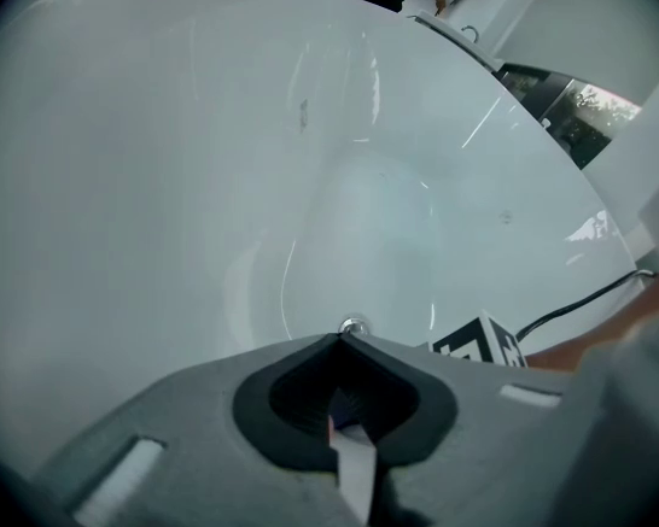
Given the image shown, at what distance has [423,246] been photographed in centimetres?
45.0

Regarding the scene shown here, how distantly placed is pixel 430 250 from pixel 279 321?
15.95 inches

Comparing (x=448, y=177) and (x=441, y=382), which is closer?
(x=441, y=382)

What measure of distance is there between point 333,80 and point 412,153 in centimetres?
37.8

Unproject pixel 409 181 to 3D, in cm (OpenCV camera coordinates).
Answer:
(27.6, -28.2, 55.4)

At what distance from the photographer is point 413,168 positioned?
0.561 metres

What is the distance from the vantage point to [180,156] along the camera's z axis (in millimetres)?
130

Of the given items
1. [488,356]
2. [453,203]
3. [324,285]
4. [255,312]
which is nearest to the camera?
[488,356]

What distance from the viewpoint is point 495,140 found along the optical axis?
35.0cm

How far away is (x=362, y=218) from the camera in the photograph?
449 millimetres

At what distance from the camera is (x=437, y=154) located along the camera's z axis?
50.4 cm

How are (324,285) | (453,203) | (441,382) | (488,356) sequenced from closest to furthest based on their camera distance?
(441,382), (488,356), (324,285), (453,203)

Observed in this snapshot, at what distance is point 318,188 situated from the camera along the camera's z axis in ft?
1.405

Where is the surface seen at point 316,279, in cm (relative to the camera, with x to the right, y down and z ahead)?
(-2.5, 3.1, 35.2)

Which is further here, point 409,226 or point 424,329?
point 409,226

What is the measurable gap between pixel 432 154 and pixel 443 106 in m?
0.201

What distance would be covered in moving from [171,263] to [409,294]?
1.381 feet

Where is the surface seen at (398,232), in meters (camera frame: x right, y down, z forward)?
(0.186, -0.083, 0.461)

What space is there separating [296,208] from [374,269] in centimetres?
21.6

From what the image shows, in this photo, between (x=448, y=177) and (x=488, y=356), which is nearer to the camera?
(x=488, y=356)

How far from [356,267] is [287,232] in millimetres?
164

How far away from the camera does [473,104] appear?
0.386 m

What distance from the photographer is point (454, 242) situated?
417 mm
